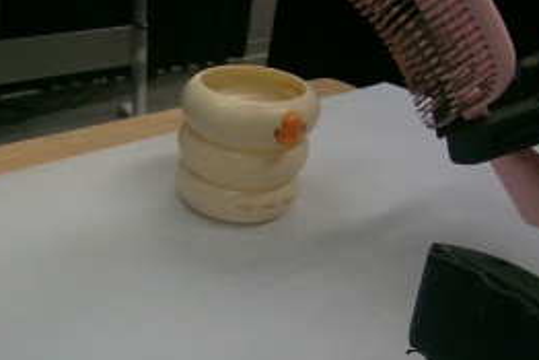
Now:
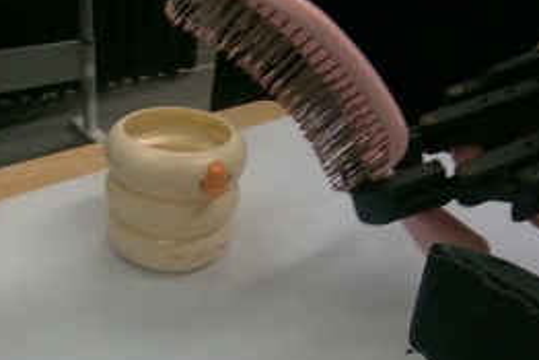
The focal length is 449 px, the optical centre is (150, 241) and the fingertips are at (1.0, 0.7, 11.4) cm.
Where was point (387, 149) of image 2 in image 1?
[492, 78]
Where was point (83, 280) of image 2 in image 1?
[153, 227]
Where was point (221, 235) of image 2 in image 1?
[288, 189]
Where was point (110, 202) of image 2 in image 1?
[181, 154]
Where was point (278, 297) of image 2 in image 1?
[346, 250]
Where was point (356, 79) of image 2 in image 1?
[471, 3]
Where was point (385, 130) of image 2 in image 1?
[493, 57]
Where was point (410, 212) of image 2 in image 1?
[507, 150]
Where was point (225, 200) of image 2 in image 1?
[296, 153]
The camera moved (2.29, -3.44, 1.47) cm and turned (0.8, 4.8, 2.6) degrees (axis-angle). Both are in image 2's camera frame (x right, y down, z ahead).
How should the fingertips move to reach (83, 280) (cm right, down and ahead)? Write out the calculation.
Match in image 1: (153, 227)
Lens distortion: small
Without the rotation = (153, 227) rotated by (-0.8, -4.8, -2.6) degrees = (115, 234)
Disparity in y = 234 - 280 = -46 px
Pixels from centre = 234 - 241 = -7 px
Depth = (focal length * move down - pixels from centre * move ahead) / disparity = (449 * (-3.44) - (-7) * 1.47) / (-46) = (-1544.56 - (-10.29)) / (-46) = -1534.27 / (-46) = 33.4 cm
Right of the camera = (x - centre x) * depth / focal length = (83 - 150) * 33.4 / 449 = -5.0 cm
Down from the camera = (y - centre y) * depth / focal length = (280 - 241) * 33.4 / 449 = 2.9 cm
Offset = (right, down, depth) - fingertips = (-5.0, 2.9, 33.4) - (1.0, 0.7, 11.4) = (-6.0, 2.2, 22.0) cm
Would closing now pinch that exact spot? no
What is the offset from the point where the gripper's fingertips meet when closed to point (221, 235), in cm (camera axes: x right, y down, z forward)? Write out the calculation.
Match in image 1: (288, 189)
Lens distortion: small
Without the rotation = (288, 189) rotated by (-0.8, -4.8, -2.6) degrees = (245, 191)
Disparity in y = 191 - 235 = -44 px
Pixels from centre = 191 - 241 = -50 px
Depth = (focal length * move down - pixels from centre * move ahead) / disparity = (449 * (-3.44) - (-50) * 1.47) / (-44) = (-1544.56 - (-73.5)) / (-44) = -1471.06 / (-44) = 33.4 cm
Right of the camera = (x - centre x) * depth / focal length = (221 - 150) * 33.4 / 449 = 5.3 cm
Down from the camera = (y - centre y) * depth / focal length = (235 - 241) * 33.4 / 449 = -0.4 cm
Offset = (right, down, depth) - fingertips = (5.3, -0.4, 33.4) - (1.0, 0.7, 11.4) = (4.3, -1.1, 22.0) cm
Would closing now pinch that exact spot? no
